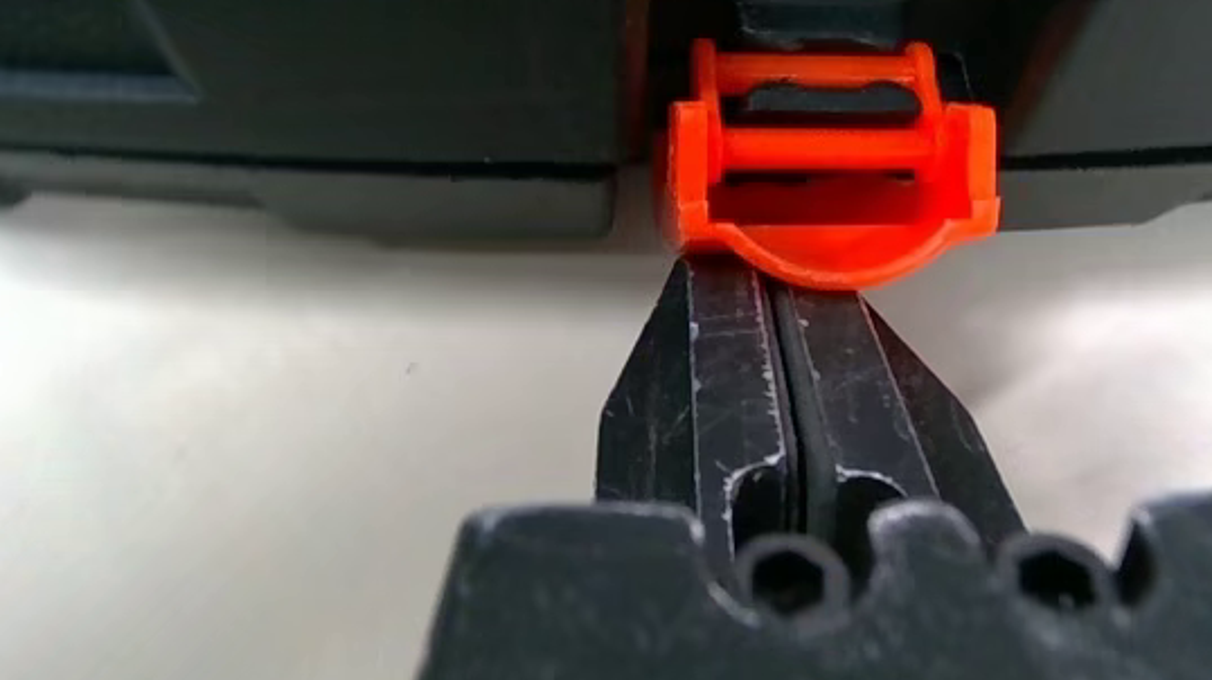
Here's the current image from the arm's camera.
Q: Jaw opening for the small orange latch @ (825, 165)?
A: 28 millimetres
